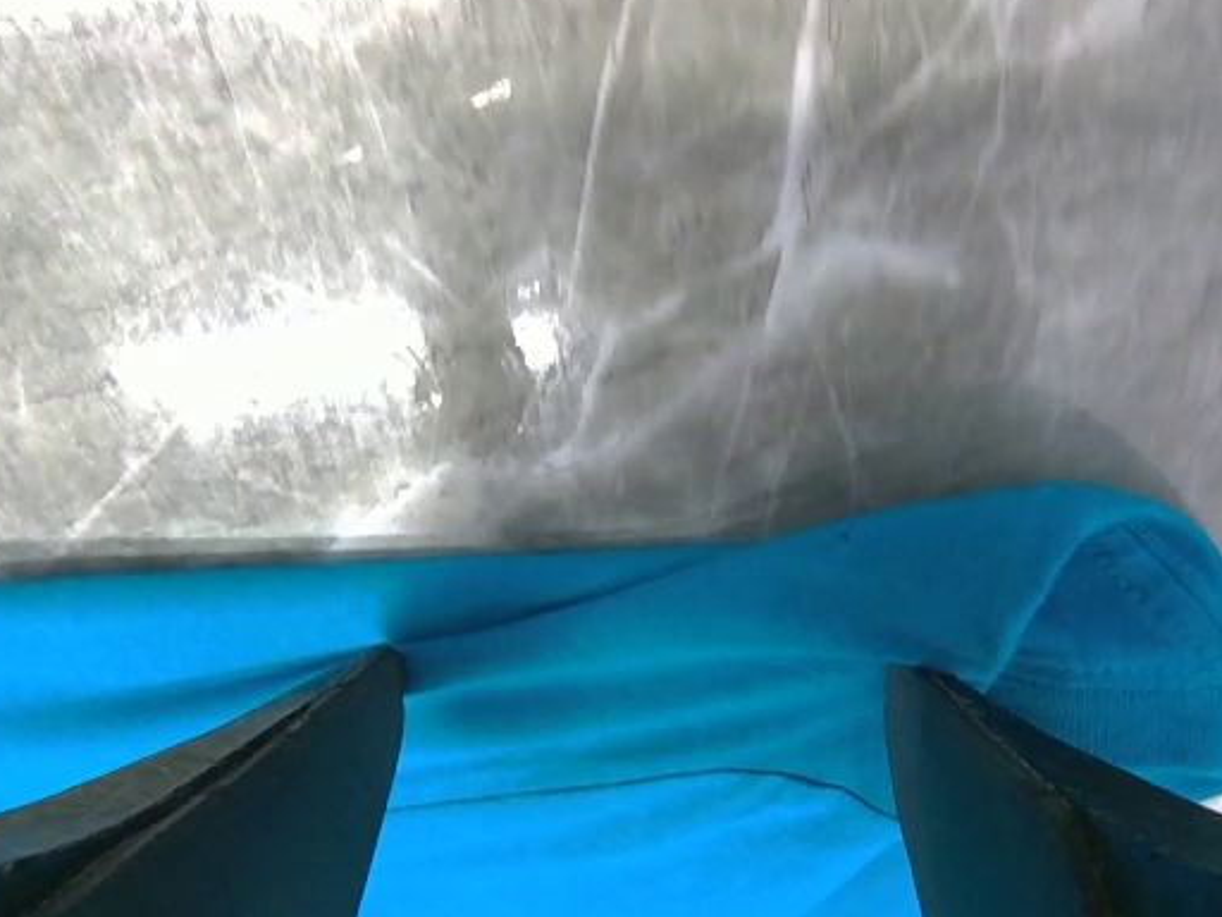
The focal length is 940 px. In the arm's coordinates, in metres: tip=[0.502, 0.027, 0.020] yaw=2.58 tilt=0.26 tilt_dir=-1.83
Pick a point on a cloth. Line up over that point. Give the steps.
Cloth: pixel (640, 913)
Spot straight below the gripper: (640, 667)
Error right in the picture ≈ -0.001 m
Error up in the picture ≈ -0.060 m
Picture right, in the arm's axes = (cos(yaw), sin(yaw)) = (cos(2.58), sin(2.58)) = (-0.846, 0.533)
Picture up, in the arm's axes = (-sin(yaw), cos(yaw)) = (-0.533, -0.846)
Move = error right × picture right + error up × picture up = -0.001 × (-0.846, 0.533) + (-0.060) × (-0.533, -0.846) = (0.033, 0.050) m
New position = tip + move = (0.502, 0.027) + (0.033, 0.050) = (0.535, 0.077) m
Distance to move = √(0.033² + 0.050²) = 0.060 m
Already lined up (within 0.02 m)? 0.060 ≥ 0.02, so no
